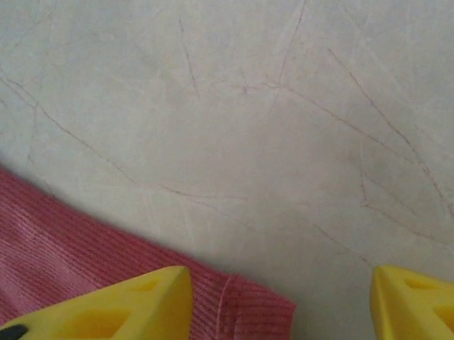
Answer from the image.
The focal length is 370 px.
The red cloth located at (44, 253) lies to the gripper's left.
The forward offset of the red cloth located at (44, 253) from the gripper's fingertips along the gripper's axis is 1 inch.
